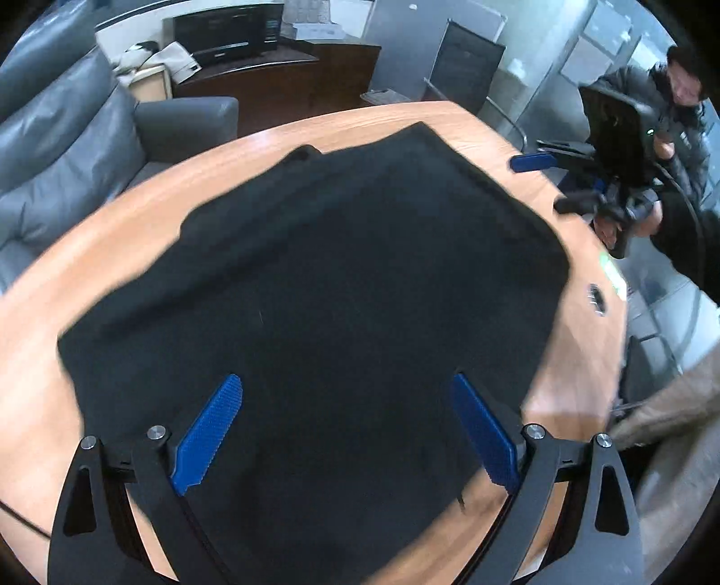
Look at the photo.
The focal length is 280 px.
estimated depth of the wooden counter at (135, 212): 0.259 meters
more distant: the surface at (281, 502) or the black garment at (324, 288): the black garment at (324, 288)
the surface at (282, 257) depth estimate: 0.241 meters
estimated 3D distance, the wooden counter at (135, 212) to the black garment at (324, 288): 0.267 meters
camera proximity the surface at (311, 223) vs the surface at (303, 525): the surface at (303, 525)
